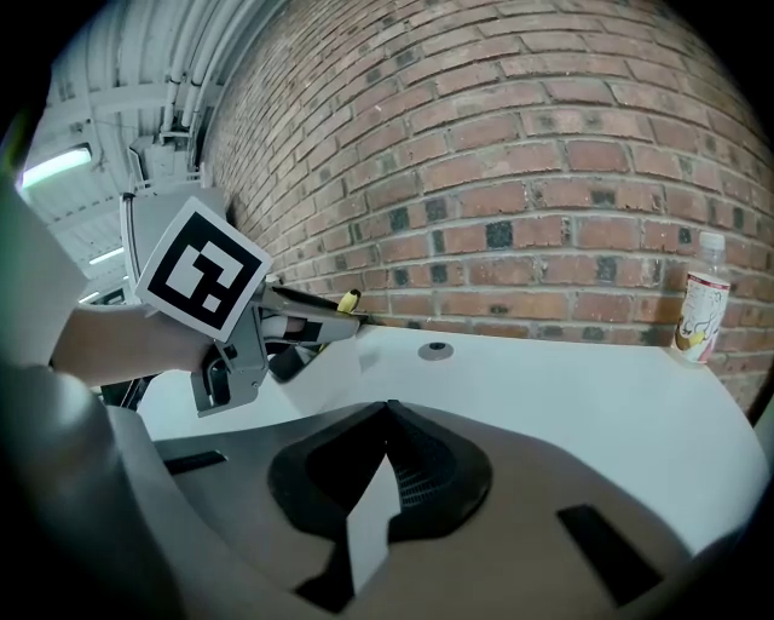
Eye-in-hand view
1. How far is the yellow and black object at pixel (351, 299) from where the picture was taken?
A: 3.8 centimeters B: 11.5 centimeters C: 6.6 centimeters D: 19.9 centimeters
D: 19.9 centimeters
